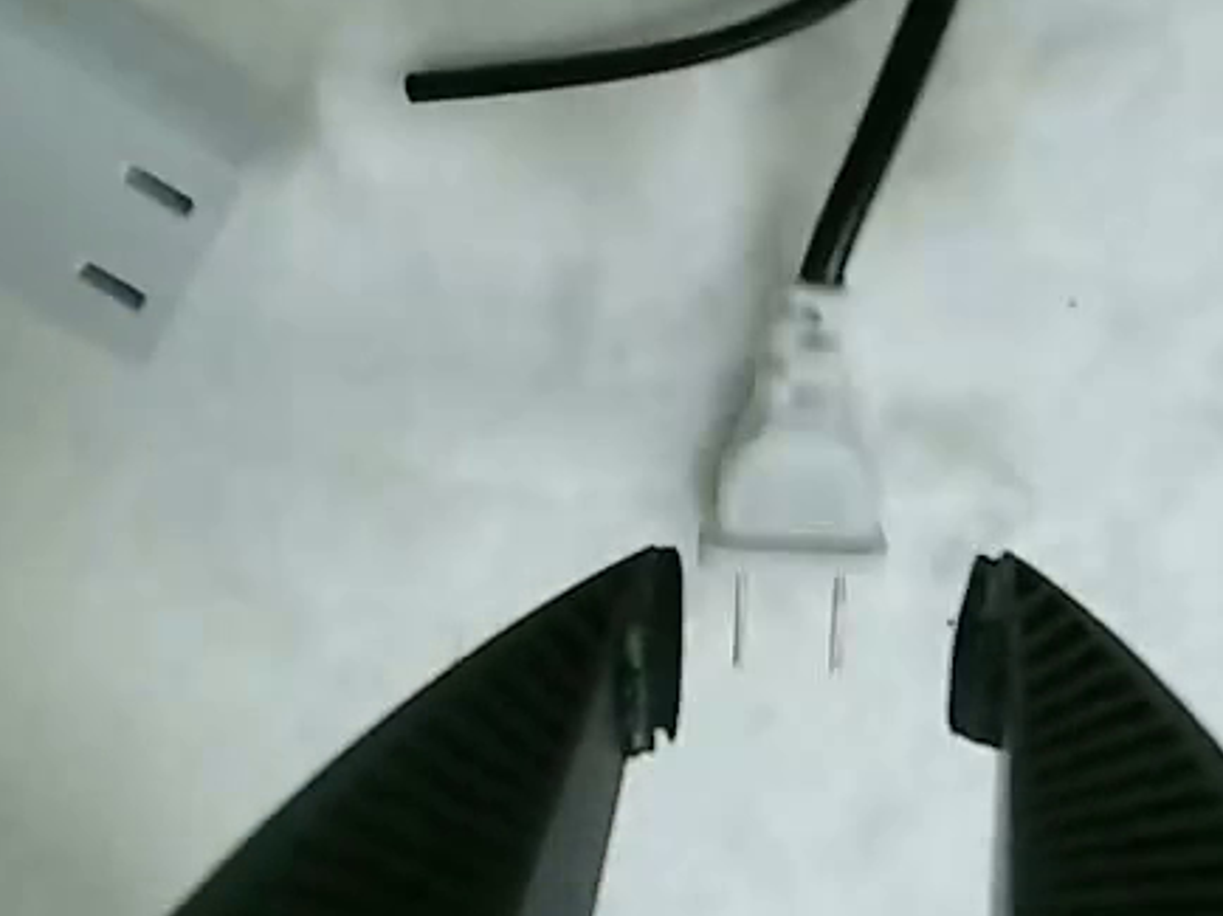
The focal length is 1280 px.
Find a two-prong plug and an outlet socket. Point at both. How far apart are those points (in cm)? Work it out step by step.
Two-prong plug: pixel (798, 469), depth: about 15.5 cm
Outlet socket: pixel (21, 150), depth: about 14.5 cm
Gap in the image plane: about 9.5 cm
Depth gap = 15.5 - 14.5 = 1.0 cm
Distance = sqrt(gap in the image plane^2 + depth gap^2) = sqrt(9.5^2 + 1.0^2) = 9.6 cm
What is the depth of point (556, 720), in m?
0.11
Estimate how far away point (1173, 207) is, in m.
0.15
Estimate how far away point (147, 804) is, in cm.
18.0
